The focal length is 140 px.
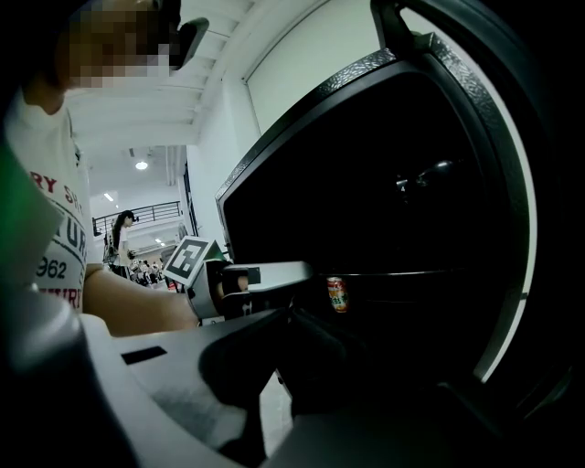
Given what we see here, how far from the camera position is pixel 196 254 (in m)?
0.15

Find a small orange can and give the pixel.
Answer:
(338, 295)

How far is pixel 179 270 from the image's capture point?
13.8 cm

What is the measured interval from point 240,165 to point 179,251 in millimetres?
149

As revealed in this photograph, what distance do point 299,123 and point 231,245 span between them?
0.23 metres

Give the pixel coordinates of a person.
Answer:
(123,240)

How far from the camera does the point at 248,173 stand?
173mm

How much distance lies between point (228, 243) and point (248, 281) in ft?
0.49

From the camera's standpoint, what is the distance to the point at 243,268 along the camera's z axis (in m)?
0.15

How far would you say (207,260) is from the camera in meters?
0.14

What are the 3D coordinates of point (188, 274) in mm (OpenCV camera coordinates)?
(-118, 45, 132)

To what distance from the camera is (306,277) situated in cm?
14.5

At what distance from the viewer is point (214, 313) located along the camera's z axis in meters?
0.13

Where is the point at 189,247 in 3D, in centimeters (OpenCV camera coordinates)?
(-14.1, 1.7, 16.2)

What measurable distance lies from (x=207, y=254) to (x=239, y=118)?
1.23 metres

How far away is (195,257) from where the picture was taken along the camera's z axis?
0.15 meters
